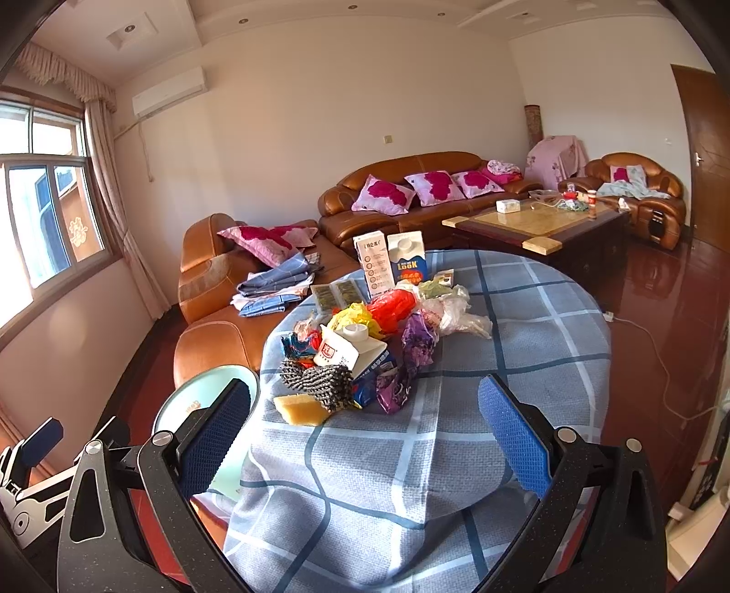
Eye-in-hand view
> Pixel column 190, row 91 closer than 1 m to the lens? True or false?
false
> For this image, determine the depth of pixel column 487, row 181. (in meters)
2.46 m
> Between pixel column 525, row 175 and pixel column 169, row 163, which is further from where the shot was taken?
pixel column 525, row 175
> distance camera pixel column 340, row 127
(in meters)
2.55 m
> So how far is pixel column 414, row 236 from pixel column 169, row 163 (meters)?
2.82 m
